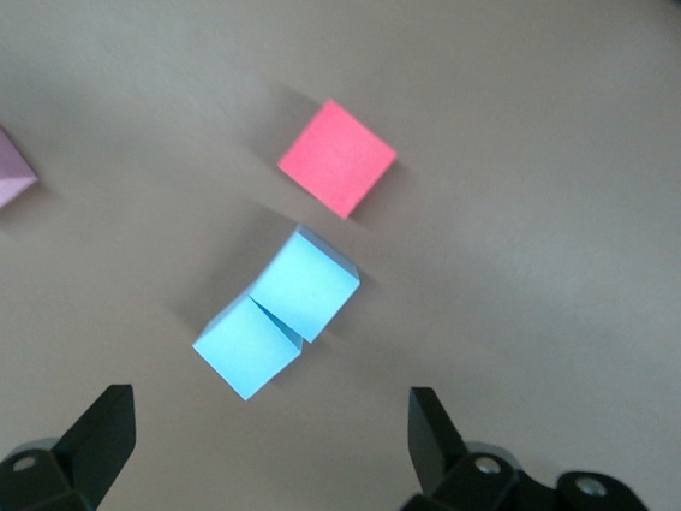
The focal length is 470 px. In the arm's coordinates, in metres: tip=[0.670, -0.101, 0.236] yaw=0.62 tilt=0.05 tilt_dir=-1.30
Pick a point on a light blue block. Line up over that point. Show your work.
Light blue block: at (309, 280)
Going straight down, the gripper lands at: (291, 286)
Offset right in the picture ~ 0.014 m
Offset up in the picture ~ 0.005 m
Picture right, in the arm's axes = (cos(yaw), sin(yaw)) = (cos(0.62), sin(0.62)) = (0.814, 0.581)
Picture up, in the arm's axes = (-sin(yaw), cos(yaw)) = (-0.581, 0.814)
Move = offset right * picture right + offset up * picture up = 0.014 * (0.814, 0.581) + 0.005 * (-0.581, 0.814) = (0.008, 0.012) m
Target = tip + move = (0.670, -0.101) + (0.008, 0.012) = (0.678, -0.089) m
Length of the move = sqrt(0.008**2 + 0.012**2) = 0.014 m
Lined up already (within 0.02 m)? 0.014 < 0.02, so yes
